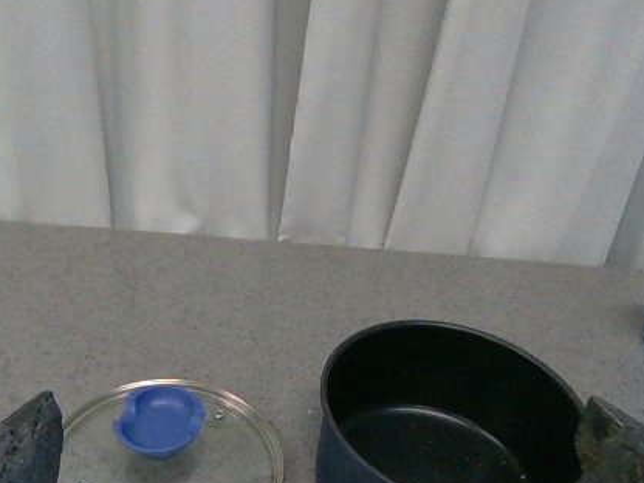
The pot located at (452, 449) nearer to the lens than point (638, 319)?
Yep
Work out how far point (602, 256) is from the camera's viewpoint. (in mm) Digits only.
772
Okay, point (256, 376) versus point (499, 476): which one's closer to the camera?
point (499, 476)
How far is point (282, 56) from where the picture was taken? (in mm) Digits only.
646
Are the camera and point (373, 363) separated by more than 300 mm?
Yep
Work out how far point (253, 392) is from the camera's viewpoint. (in mm) Digits only.
500
